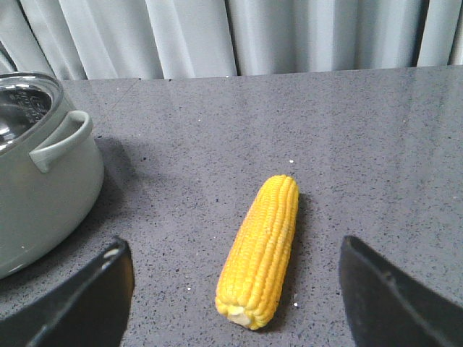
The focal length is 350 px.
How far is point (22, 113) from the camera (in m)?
0.460
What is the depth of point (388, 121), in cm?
47.3
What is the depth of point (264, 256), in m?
0.286
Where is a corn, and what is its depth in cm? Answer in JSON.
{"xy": [262, 249], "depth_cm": 28.9}
